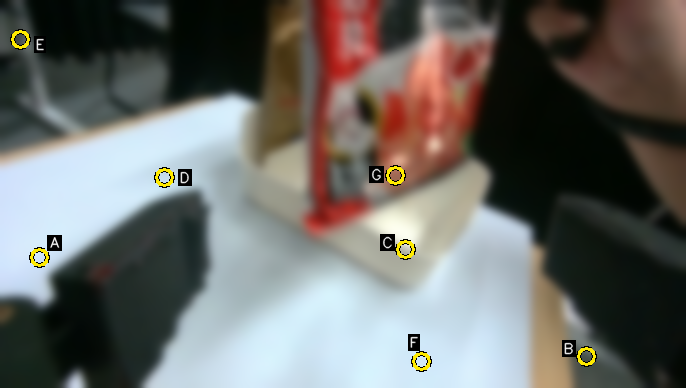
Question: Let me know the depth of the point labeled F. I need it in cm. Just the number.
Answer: 27.1

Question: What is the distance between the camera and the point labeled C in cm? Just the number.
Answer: 29.5

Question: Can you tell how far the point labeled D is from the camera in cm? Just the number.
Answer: 37.2

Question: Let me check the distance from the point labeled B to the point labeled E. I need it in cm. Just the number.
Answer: 228.7

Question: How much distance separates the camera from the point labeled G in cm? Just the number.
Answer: 22.2

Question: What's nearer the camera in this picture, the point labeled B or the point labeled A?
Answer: point labeled A

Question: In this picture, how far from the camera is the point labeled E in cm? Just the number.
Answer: 127.9

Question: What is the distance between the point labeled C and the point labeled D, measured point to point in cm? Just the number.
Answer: 26.3

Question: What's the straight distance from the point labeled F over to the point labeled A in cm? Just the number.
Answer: 29.9

